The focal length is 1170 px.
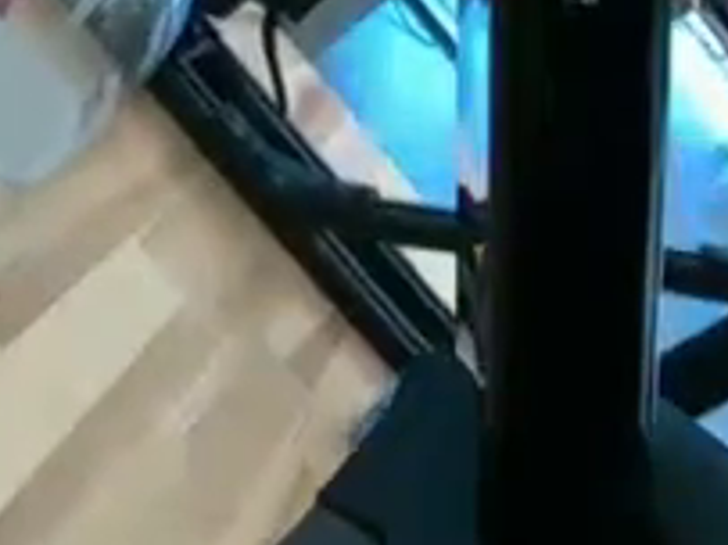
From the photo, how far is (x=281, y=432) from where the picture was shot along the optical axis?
2.106 ft

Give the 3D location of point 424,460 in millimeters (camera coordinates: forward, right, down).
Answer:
(81, 4, 13)

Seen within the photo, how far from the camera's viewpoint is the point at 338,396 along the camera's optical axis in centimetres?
69.9

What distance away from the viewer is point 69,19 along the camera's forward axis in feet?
1.404

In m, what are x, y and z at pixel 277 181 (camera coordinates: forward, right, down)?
(0.721, -0.052, -0.057)

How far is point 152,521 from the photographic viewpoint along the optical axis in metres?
0.544

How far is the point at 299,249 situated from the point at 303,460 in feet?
0.489

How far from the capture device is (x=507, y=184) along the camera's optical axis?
0.074m

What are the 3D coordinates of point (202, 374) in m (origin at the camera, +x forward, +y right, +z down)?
(0.619, -0.084, 0.053)

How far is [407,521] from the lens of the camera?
73mm

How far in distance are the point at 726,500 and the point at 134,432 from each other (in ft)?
1.672

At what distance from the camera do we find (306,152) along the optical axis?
2.527ft

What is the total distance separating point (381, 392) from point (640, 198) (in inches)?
26.15

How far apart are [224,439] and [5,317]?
13.1cm

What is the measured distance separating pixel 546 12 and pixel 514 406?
2.6 cm

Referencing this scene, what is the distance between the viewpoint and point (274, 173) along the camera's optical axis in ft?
2.369

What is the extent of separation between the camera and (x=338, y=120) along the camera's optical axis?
0.866 metres
